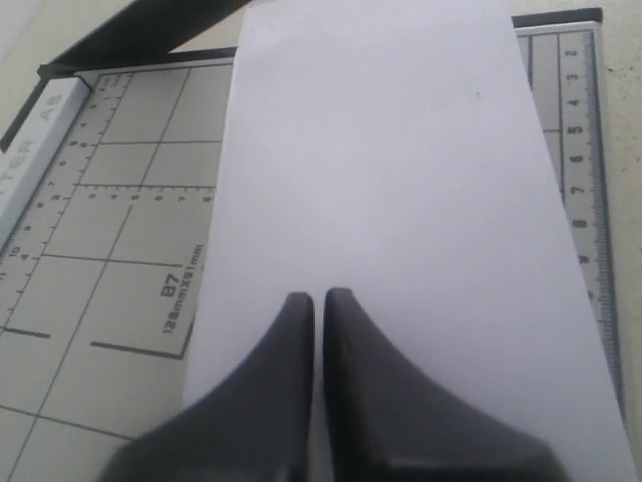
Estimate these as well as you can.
Operator: How far back from the lens is the spot at pixel (638, 204)? A rough figure will do.
Robot: Maybe 155 mm.
Operator: distance camera the spot at pixel (99, 50)
A rough figure will do.
Robot: Estimated at 226 mm.
Operator: Estimate how far from the lens the spot at pixel (175, 29) is. A rough figure will do.
Robot: Around 219 mm.
Operator: How much deeper does the spot at pixel (28, 28) sit in the image than the spot at pixel (336, 382)? A rough figure will do.
Robot: Approximately 239 mm.
Operator: Can you see whether the spot at pixel (345, 315) or the spot at pixel (198, 417) is farther from the camera?
Robot: The spot at pixel (345, 315) is further away.
Operator: Judging from the image, how far is the spot at pixel (638, 204) from the spot at pixel (175, 29)? A rough figure will do.
Robot: Roughly 191 mm in a straight line.
